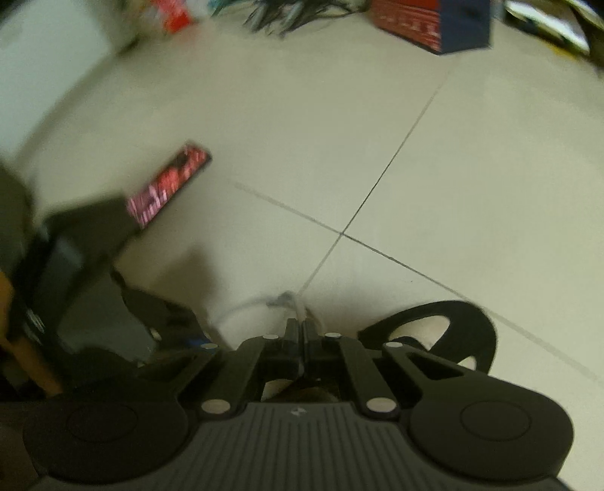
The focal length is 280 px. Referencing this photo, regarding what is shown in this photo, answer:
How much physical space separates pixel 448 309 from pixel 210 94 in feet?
1.92

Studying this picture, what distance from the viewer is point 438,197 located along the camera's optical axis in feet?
0.89

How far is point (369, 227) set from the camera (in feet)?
0.91

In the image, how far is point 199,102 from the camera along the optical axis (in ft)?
1.66

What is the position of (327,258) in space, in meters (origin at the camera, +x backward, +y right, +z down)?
(-0.276, 0.030, 0.003)

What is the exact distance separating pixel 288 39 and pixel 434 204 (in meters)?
0.61

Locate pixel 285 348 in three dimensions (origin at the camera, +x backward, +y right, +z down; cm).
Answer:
(-9.9, -0.4, 3.4)

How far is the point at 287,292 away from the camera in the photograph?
0.891 feet

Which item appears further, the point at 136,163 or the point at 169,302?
the point at 136,163

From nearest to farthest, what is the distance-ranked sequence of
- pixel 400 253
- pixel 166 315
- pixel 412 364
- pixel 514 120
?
1. pixel 412 364
2. pixel 166 315
3. pixel 400 253
4. pixel 514 120

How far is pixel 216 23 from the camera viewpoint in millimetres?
922

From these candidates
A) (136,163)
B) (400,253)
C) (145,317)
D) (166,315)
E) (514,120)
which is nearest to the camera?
(145,317)

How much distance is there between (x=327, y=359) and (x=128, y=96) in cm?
106.8

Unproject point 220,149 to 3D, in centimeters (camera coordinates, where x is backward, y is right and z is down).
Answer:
(-40.3, -11.9, -16.4)

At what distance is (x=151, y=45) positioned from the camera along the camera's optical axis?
1.19 metres

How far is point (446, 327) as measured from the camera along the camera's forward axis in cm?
17.3

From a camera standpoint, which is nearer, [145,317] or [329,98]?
[145,317]

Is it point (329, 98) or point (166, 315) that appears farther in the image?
point (329, 98)

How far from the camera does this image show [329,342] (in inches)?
4.06

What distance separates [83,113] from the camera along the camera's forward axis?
91.9 centimetres

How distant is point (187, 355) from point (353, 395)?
0.05m

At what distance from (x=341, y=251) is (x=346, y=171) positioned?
0.344ft

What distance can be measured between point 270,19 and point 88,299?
3.114 ft
